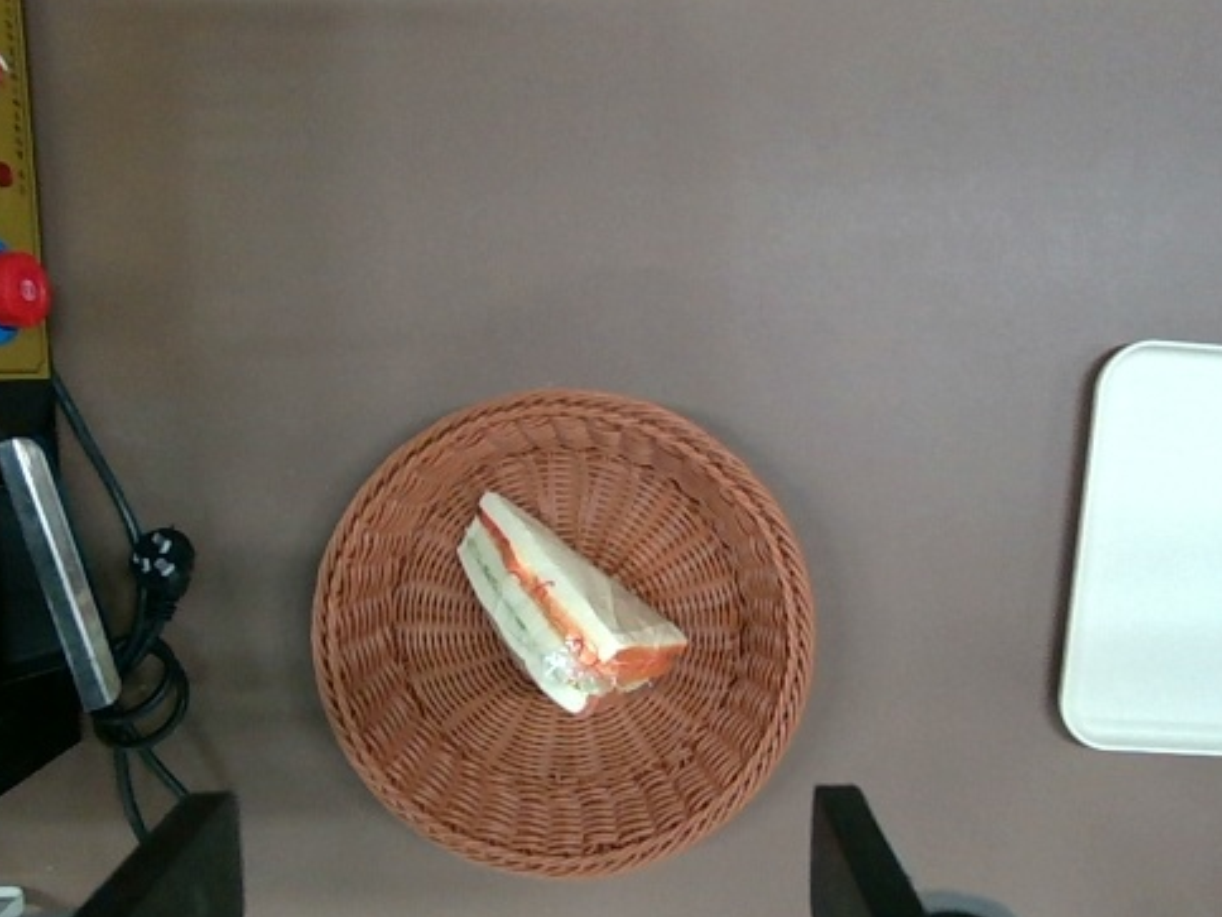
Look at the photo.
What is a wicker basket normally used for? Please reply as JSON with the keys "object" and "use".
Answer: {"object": "wicker basket", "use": "holding or serving food and other items"}
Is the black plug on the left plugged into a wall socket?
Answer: No, it's not plugged in.
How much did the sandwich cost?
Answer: I can't tell the sandwich's price from a photo.
Which is further into the scene, the cream tray @ (1208, 584) or the red button @ (16, 291)?
Answer: The cream tray.
Is the round reddish-brown wicker basket @ (395, 688)'s width under 200mm?
Answer: No.
